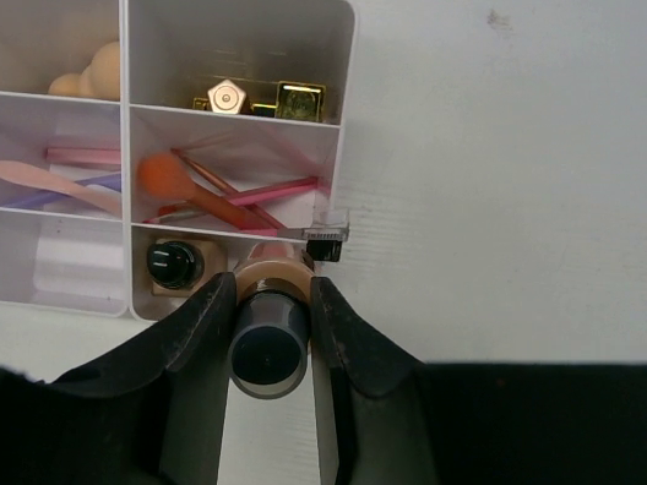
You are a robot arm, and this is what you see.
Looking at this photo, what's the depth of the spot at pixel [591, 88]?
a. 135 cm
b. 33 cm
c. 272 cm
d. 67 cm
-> b
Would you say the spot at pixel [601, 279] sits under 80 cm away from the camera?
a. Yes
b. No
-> a
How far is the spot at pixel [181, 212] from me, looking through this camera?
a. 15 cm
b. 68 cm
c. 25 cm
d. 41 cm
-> c
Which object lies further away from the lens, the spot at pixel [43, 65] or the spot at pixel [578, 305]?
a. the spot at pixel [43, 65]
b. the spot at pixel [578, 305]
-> b
